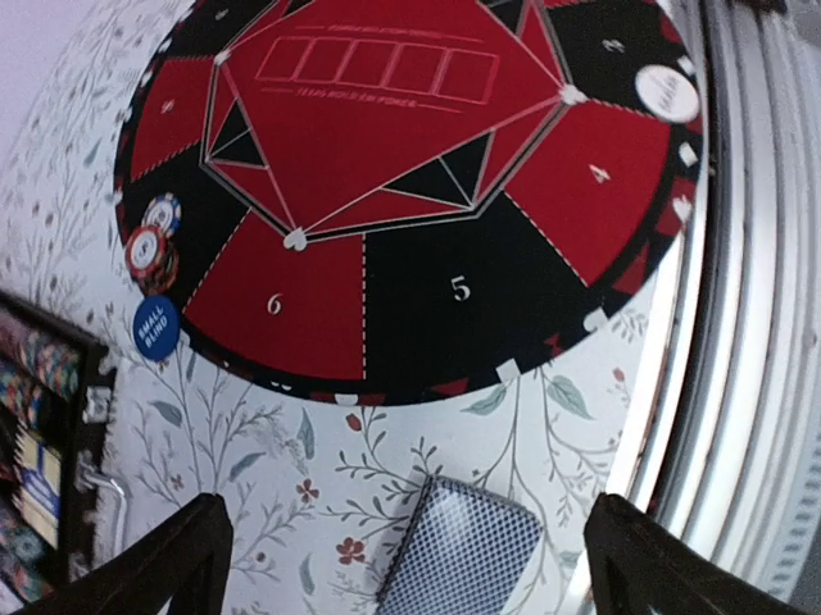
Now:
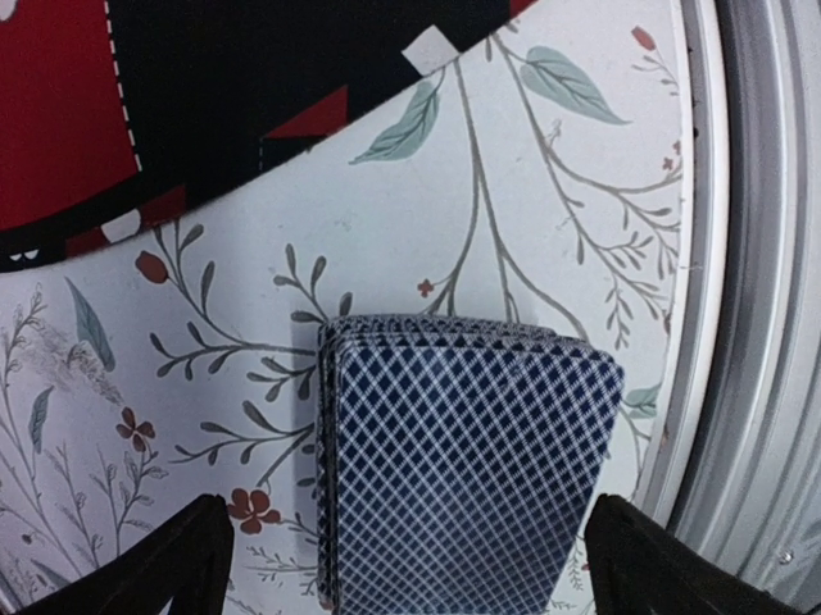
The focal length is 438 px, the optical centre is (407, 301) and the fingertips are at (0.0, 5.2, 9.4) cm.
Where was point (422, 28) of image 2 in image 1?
[508, 358]
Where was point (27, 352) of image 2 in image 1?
[257, 430]
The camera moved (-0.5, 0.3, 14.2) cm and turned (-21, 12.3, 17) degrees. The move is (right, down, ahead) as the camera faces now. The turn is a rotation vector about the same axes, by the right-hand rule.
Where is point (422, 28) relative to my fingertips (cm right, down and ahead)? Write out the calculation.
Match in image 1: (508, 358)
Lens distortion: too large to triangulate
Depth ≈ 9.6 cm
Right of the camera ≈ 0.4 cm
Down from the camera ≈ -6.9 cm
From the fingertips = (right, down, depth) - fingertips = (0.4, -6.9, 9.6) - (0.0, 5.2, 9.4) = (0.4, -12.1, 0.2) cm
Is that point where the fingertips would close? no
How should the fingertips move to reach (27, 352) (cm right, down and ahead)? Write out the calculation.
Match in image 1: (257, 430)
Lens distortion: too large to triangulate
Depth ≈ 11.1 cm
Right of the camera ≈ -13.1 cm
Down from the camera ≈ 1.8 cm
From the fingertips = (right, down, depth) - fingertips = (-13.1, 1.8, 11.1) - (0.0, 5.2, 9.4) = (-13.1, -3.4, 1.7) cm
Is that point where the fingertips would close? no
